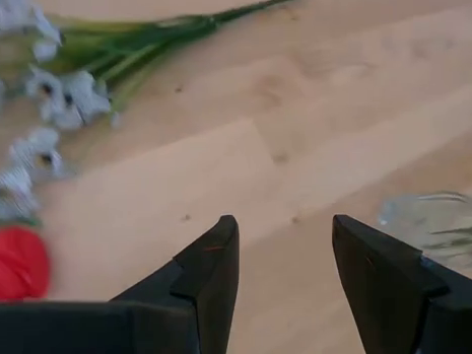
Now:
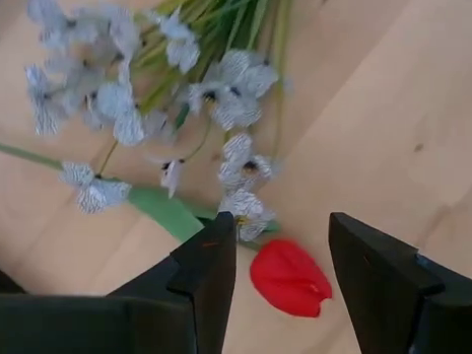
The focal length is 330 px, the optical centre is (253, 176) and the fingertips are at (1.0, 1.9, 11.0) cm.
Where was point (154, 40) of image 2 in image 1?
[33, 31]
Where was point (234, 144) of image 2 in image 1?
[42, 134]
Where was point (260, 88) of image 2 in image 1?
[89, 107]
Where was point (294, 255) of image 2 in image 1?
[30, 243]
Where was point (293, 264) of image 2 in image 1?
[24, 252]
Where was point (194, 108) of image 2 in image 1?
[29, 90]
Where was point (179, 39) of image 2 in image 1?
[47, 36]
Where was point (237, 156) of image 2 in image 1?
[38, 143]
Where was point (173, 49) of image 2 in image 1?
[38, 40]
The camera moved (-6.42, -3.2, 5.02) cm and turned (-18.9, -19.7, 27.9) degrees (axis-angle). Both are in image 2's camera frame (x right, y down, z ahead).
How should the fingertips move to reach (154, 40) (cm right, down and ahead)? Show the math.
Match in image 1: (33, 31)
Lens distortion: small
Corrected for the turn = (33, 31) rotated by (18.9, 19.7, -27.9) degrees = (86, 23)
Disparity in x = 86 − 154 = -68 px
Pixels from centre = 86 − 253 = -167 px
Depth = (focal length × move right − pixels from centre × move ahead) ÷ disparity = (330 × (-6.42) − (-167) × 5.02) ÷ (-68) = (-2118.6 − (-838.34)) ÷ (-68) = -1280.26 ÷ (-68) = 18.8 cm
Right of the camera = (x − centre x) × depth ÷ focal length = (154 − 253) × 18.8 ÷ 330 = -5.6 cm
Down from the camera = (y − centre y) × depth ÷ focal length = (40 − 176) × 18.8 ÷ 330 = -7.7 cm
From the fingertips = (right, down, depth) − fingertips = (-5.6, -7.7, 18.8) − (1.0, 1.9, 11.0) = (-6.6, -9.6, 7.8) cm
Would the fingertips close on that exact spot? no
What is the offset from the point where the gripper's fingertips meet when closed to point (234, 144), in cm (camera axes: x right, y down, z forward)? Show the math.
Match in image 1: (42, 134)
Lens distortion: small
Corrected for the turn = (42, 134) rotated by (18.9, 19.7, -27.9) degrees = (148, 105)
Disparity in x = 148 − 234 = -86 px
Pixels from centre = 148 − 253 = -105 px
Depth = (focal length × move right − pixels from centre × move ahead) ÷ disparity = (330 × (-6.42) − (-105) × 5.02) ÷ (-86) = (-2118.6 − (-527.1)) ÷ (-86) = -1591.5 ÷ (-86) = 18.5 cm
Right of the camera = (x − centre x) × depth ÷ focal length = (234 − 253) × 18.5 ÷ 330 = -1.1 cm
Down from the camera = (y − centre y) × depth ÷ focal length = (144 − 176) × 18.5 ÷ 330 = -1.8 cm
From the fingertips = (right, down, depth) − fingertips = (-1.1, -1.8, 18.5) − (1.0, 1.9, 11.0) = (-2.1, -3.7, 7.5) cm
Would the fingertips close on that exact spot? no
